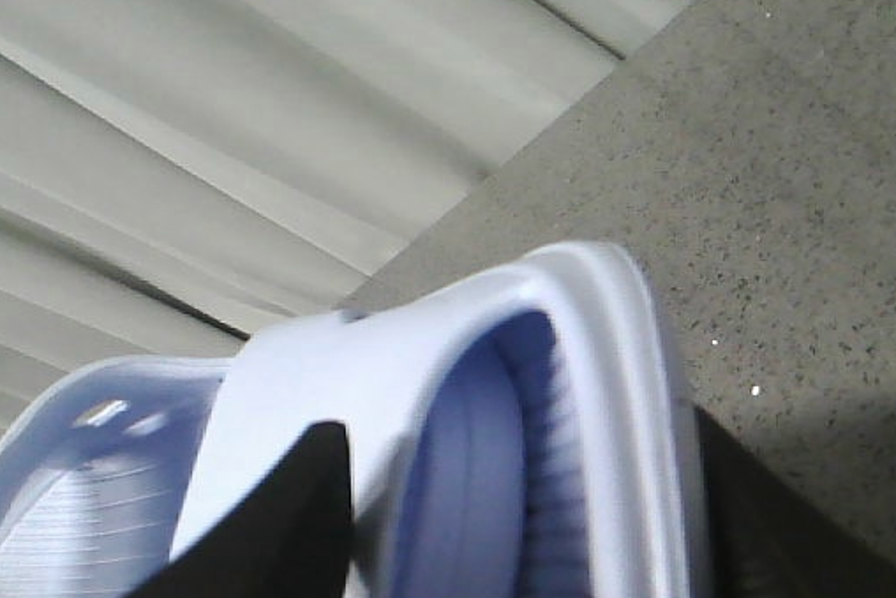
Tell me whether the slipper at pixel (632, 366) sits left of the fingers. Answer yes or no.
Answer: no
